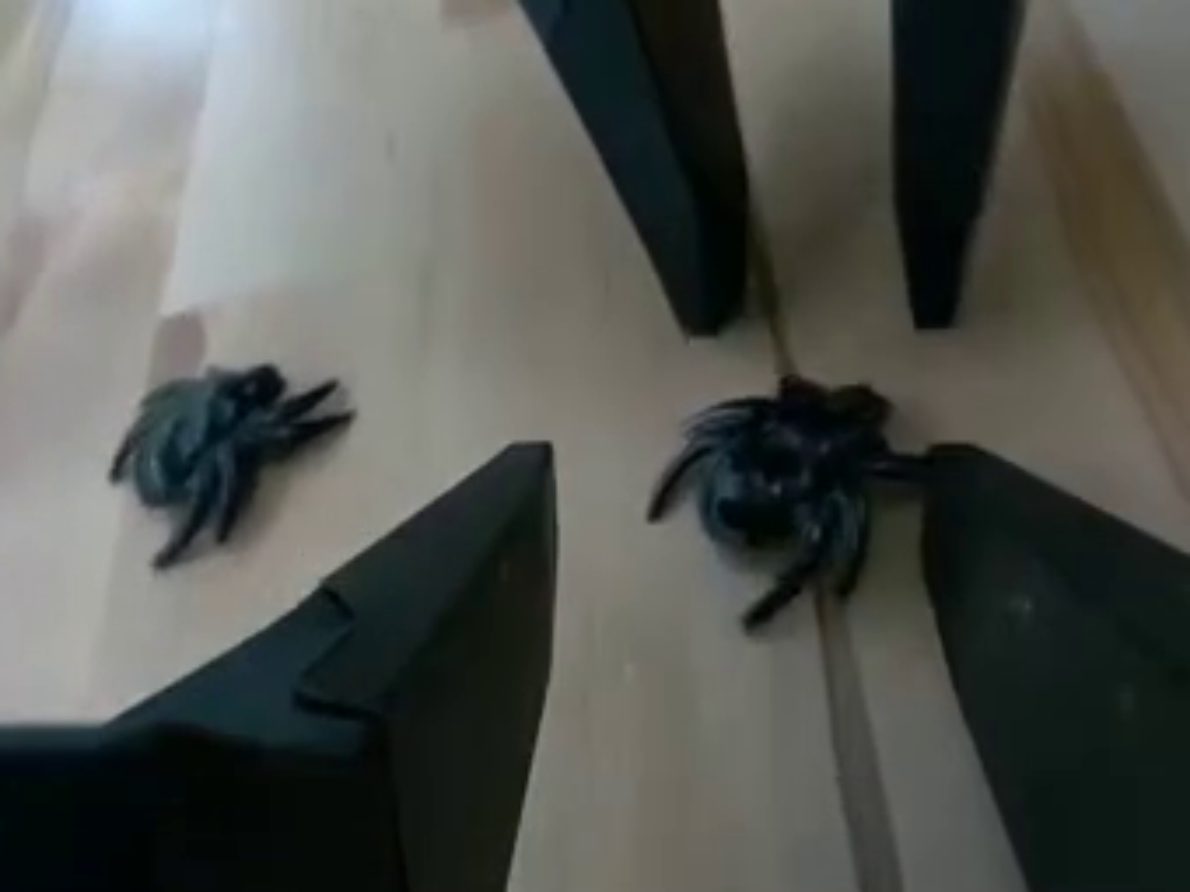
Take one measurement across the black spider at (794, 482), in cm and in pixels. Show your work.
Real span ≈ 2.2 cm
Endpoints: (725, 546), (886, 401)
Apparent span = √((886 - 725)² + (546 - 401)²) = 217 px
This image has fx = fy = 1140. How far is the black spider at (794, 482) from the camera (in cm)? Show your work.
Depth = focal length · real span / apparent span = 1140 · 2.2 / 217 = 11.6 cm
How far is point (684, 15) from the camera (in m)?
0.126
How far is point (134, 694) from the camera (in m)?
0.127
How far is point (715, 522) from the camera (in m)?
0.116
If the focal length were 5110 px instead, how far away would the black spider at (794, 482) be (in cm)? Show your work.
Depth = focal length · real span / apparent span = 5110 · 2.2 / 217 = 51.8 cm
